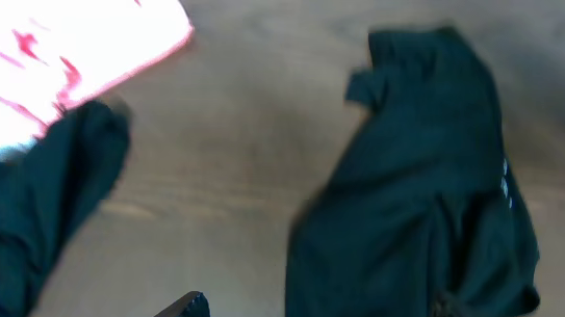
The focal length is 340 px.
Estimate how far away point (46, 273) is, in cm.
29.0
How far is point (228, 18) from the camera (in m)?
0.42
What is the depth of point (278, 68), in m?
0.41
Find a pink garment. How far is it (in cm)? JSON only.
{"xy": [62, 47], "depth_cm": 36.4}
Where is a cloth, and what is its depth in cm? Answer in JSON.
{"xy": [414, 228], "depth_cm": 32.5}
